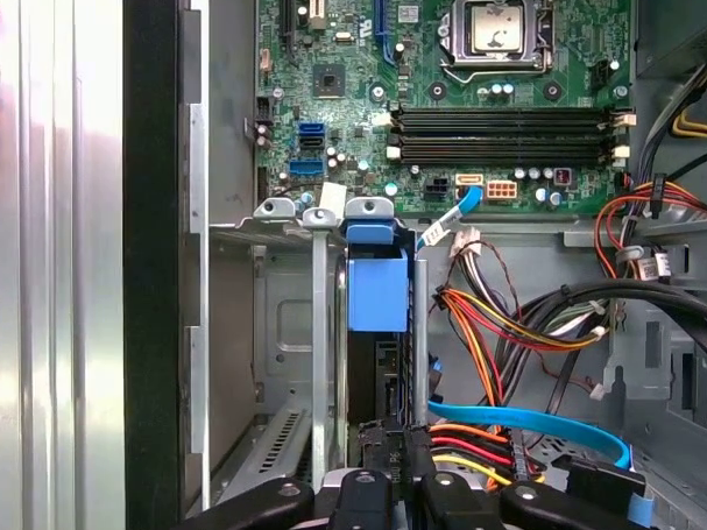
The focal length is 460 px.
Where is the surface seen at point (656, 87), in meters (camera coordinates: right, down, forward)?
(0.205, -0.120, 0.310)

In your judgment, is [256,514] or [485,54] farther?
[485,54]

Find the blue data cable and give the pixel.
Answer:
(532,425)

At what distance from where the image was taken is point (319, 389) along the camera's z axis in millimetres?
171

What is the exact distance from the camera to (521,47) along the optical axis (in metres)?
0.30

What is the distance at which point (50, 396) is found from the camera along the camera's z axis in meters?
0.34

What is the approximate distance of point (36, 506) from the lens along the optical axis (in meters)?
0.34

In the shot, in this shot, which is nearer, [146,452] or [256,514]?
[256,514]

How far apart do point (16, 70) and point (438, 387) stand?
0.38m

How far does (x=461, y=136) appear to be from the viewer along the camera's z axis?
0.995ft

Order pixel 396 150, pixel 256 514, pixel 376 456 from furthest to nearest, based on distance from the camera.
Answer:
pixel 396 150, pixel 376 456, pixel 256 514

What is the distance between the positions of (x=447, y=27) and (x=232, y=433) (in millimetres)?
286

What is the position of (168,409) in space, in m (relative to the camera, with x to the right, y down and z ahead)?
(-0.062, 0.049, 0.154)

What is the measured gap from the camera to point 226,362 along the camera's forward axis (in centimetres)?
25.4

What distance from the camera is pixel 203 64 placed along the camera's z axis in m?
0.16

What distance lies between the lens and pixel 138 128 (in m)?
0.15

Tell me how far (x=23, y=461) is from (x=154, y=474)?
0.865 feet

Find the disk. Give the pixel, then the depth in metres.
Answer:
(377, 291), 0.167 metres

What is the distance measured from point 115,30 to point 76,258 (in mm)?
167
